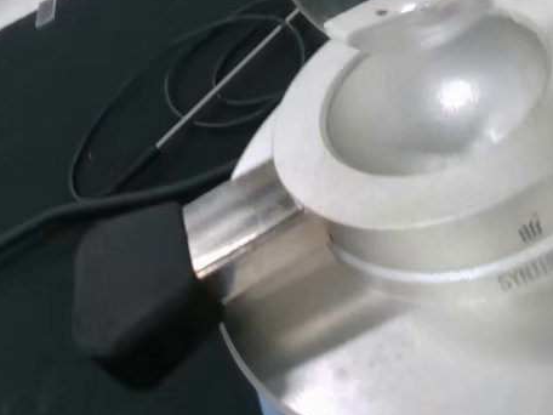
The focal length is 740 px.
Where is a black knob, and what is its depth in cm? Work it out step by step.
Location: (138, 291)
Edge pixels: (72, 326), (195, 277)
Size in pixels = √((195 - 72)² + (326 - 277)²) = 132 px
Actual size ≈ 3.1 cm
Depth = focal length · actual size / size in pixels = 740 · 3.1 / 132 = 17.4 cm
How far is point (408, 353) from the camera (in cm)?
15.3
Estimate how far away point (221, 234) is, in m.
0.172
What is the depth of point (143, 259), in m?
0.176
